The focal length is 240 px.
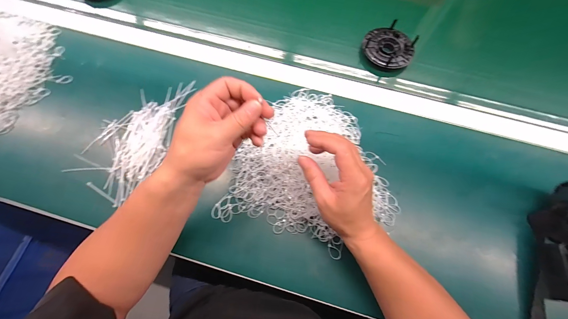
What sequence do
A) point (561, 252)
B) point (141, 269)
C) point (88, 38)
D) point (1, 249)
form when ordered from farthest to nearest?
point (1, 249), point (88, 38), point (561, 252), point (141, 269)

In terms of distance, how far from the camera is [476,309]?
355 millimetres

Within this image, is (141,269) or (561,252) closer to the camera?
(141,269)

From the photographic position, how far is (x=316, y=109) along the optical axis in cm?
43.1

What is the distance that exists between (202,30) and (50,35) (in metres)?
0.311

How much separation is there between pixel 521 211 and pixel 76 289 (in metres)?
0.624

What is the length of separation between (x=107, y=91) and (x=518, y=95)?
4.837ft

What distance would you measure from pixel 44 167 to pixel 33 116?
112 mm

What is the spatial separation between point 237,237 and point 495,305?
1.278ft

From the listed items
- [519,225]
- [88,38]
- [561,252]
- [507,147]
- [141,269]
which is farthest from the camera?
[88,38]

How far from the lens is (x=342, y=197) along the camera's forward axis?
281 mm

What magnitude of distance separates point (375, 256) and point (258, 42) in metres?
0.460

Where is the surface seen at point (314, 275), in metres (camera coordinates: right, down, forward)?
(0.044, 0.171, 0.355)

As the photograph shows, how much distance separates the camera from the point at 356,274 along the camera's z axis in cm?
34.9

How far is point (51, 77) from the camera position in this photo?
465 millimetres

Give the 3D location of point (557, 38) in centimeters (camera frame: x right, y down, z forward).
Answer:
(98.4, -43.4, 86.8)

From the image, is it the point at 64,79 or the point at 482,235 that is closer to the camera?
the point at 482,235

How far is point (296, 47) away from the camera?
1.726ft

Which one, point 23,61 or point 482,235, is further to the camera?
point 23,61

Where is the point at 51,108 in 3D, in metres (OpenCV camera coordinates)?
(-0.424, -0.094, 0.440)

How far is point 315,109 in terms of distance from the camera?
0.431m

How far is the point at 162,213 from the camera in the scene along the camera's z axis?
0.882 ft

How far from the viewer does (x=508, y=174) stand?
409 mm
